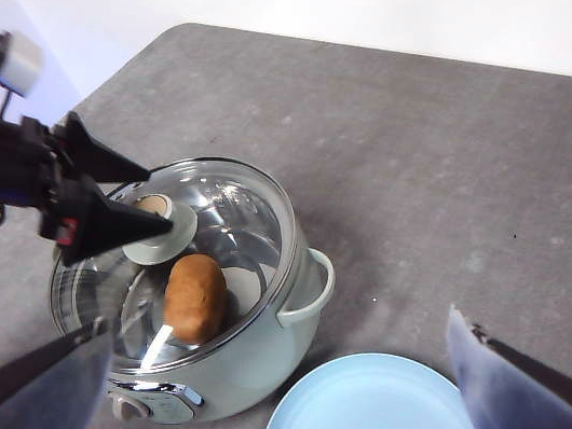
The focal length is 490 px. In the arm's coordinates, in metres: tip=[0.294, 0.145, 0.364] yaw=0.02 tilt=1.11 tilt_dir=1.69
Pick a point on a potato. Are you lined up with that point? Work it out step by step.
Potato: pixel (196, 295)
Spot straight below the gripper: below the image
Gap right in the image: about -0.129 m
Gap up in the image: about 0.200 m
Image right, in the arm's axes = (cos(yaw), sin(yaw)) = (cos(0.02), sin(0.02)) = (1.000, 0.020)
Image up, in the arm's axes = (-sin(yaw), cos(yaw)) = (-0.020, 1.000)
Move = gap right * image right + gap up * image up = -0.129 * (1.000, 0.020) + 0.200 * (-0.020, 1.000) = (-0.133, 0.197) m
Goal = tip + move = (0.294, 0.145) + (-0.133, 0.197) = (0.161, 0.342) m
Distance to move = sqrt((-0.133)^2 + 0.197^2) = 0.238 m
Lined up (within 0.02 m)? 0.238 >= 0.02, so no
